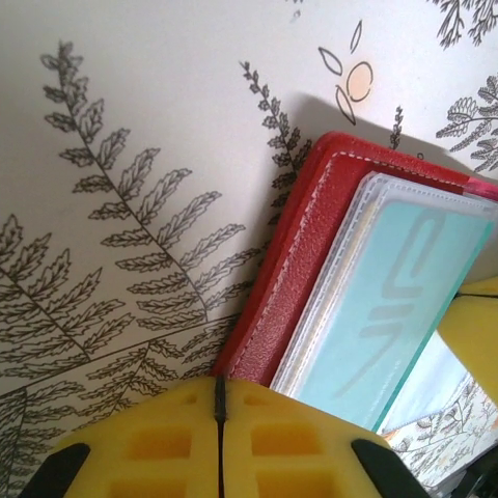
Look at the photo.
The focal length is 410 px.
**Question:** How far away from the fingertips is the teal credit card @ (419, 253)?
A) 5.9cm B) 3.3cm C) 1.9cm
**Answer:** A) 5.9cm

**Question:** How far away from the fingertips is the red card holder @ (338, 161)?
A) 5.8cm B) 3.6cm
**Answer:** A) 5.8cm

